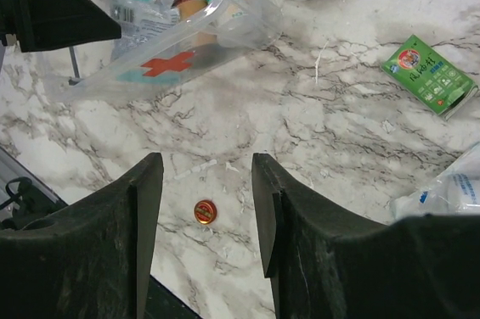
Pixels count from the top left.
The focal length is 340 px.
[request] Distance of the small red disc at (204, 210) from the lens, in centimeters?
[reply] About 36.6 cm.
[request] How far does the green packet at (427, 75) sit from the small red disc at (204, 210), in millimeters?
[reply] Roughly 249 mm.
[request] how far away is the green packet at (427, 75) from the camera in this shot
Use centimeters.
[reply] It's roughly 24.8 cm from the lens.
